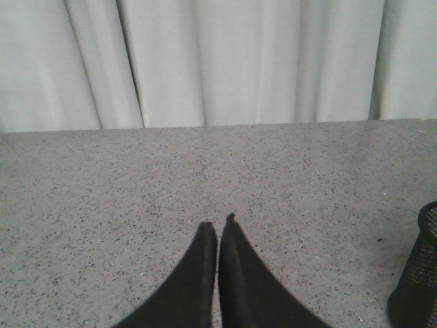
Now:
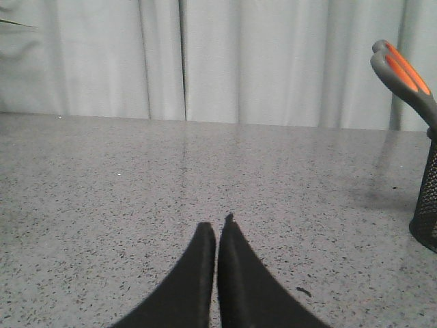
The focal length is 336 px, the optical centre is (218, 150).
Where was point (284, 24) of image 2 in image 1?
[249, 10]
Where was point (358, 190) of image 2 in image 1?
[339, 250]
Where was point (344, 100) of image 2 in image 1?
[321, 91]
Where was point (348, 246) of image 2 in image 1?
out of view
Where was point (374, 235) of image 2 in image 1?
out of view
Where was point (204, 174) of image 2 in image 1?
[166, 240]
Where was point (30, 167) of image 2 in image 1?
out of view
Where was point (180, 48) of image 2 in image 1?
[125, 47]
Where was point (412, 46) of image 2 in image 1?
[398, 25]
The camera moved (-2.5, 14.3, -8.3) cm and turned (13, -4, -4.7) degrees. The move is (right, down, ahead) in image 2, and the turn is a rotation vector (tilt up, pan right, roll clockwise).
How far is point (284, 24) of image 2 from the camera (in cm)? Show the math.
Match in image 1: (249, 10)
Lens distortion: small
Corrected for the turn = (249, 10) rotated by (-13, 4, 4.7) degrees = (278, 96)
Parallax in y = 96 - 24 = 72 px
Pixels from centre = 96 - 150 = -54 px
Depth = (focal length * move down - pixels from centre * move ahead) / parallax = (336 * 14.3 - (-54) * (-8.3)) / 72 = (4804.8 - 448.2) / 72 = 4356.6 / 72 = 60.5 cm
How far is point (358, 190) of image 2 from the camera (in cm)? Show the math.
Match in image 1: (339, 250)
Lens distortion: small
Corrected for the turn = (339, 250) rotated by (-13, 4, 4.7) degrees = (368, 358)
Parallax in y = 358 - 190 = 168 px
Pixels from centre = 358 - 150 = 208 px
Depth = (focal length * move down - pixels from centre * move ahead) / parallax = (336 * 14.3 - 208 * (-8.3)) / 168 = (4804.8 - (-1726.4)) / 168 = 6531.2 / 168 = 38.9 cm
